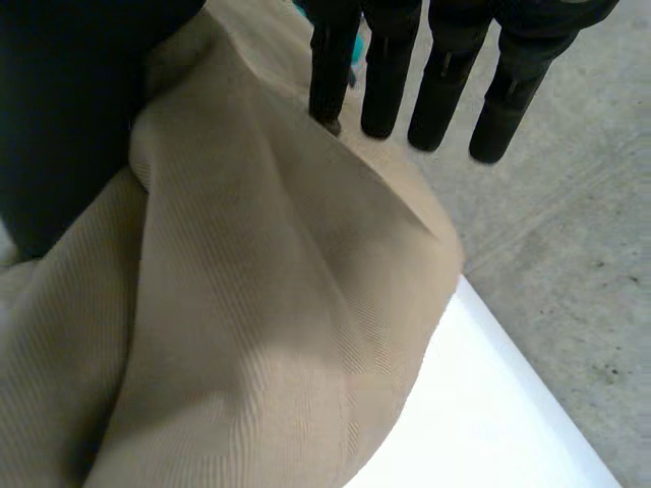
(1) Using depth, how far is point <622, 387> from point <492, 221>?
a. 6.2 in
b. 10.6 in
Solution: b
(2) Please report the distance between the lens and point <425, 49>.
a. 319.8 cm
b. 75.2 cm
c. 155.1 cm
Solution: b
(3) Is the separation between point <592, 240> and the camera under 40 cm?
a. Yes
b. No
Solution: b
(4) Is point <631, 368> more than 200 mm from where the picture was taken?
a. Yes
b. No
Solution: a
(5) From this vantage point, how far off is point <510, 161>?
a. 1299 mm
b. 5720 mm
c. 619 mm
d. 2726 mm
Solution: c
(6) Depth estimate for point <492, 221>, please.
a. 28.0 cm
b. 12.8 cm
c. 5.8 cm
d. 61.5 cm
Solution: d
